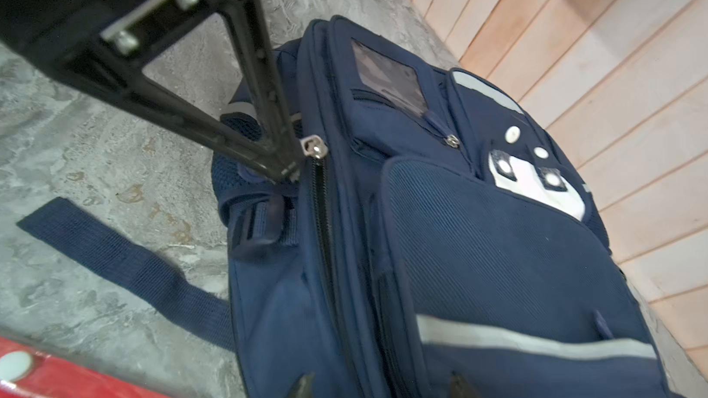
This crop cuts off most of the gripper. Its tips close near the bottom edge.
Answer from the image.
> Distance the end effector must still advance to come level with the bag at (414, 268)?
5.2 cm.
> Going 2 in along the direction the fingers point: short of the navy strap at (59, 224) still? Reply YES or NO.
YES.
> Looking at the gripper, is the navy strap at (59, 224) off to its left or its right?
Left.
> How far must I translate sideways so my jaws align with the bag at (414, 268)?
Right: 1.8 cm.
